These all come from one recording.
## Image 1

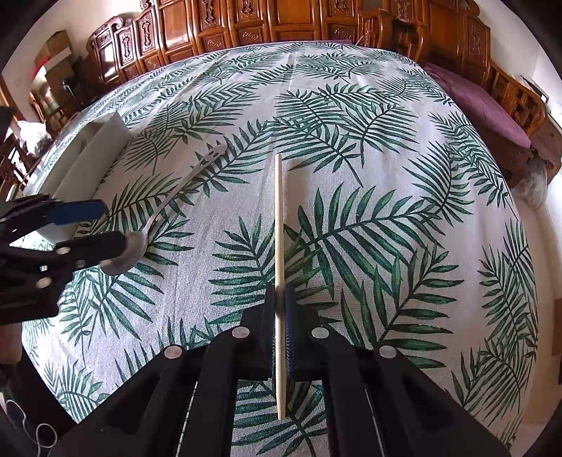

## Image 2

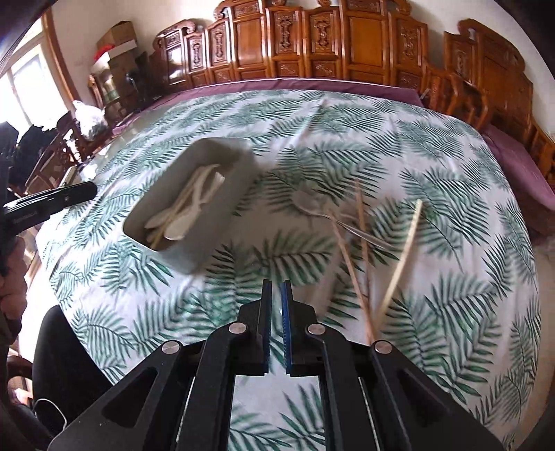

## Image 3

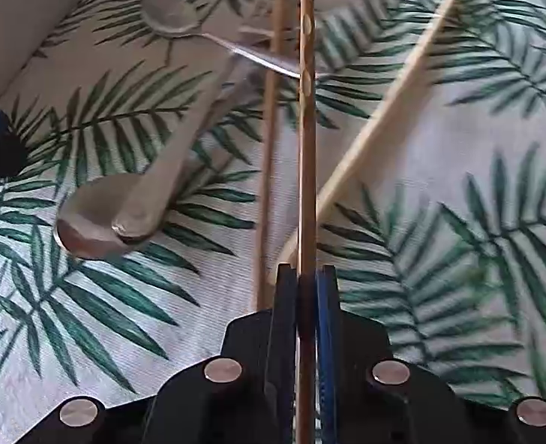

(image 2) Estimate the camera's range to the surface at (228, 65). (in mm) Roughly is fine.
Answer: Somewhere near 1087 mm.
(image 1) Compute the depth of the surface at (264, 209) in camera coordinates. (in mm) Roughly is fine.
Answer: 160 mm from the camera.
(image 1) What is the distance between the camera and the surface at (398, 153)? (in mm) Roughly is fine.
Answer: The camera is 176 mm from the surface at (398, 153).
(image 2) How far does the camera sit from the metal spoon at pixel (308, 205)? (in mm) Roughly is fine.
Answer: Estimated at 275 mm.
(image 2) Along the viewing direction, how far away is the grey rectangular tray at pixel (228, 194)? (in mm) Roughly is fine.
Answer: 266 mm.
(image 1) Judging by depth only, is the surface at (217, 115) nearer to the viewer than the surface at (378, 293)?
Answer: nope
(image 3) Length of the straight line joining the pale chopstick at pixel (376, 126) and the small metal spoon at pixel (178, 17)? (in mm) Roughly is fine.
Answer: About 138 mm.
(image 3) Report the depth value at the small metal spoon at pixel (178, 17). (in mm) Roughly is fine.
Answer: 246 mm or so.
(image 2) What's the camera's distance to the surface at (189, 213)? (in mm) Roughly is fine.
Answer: I'd estimate 279 mm.
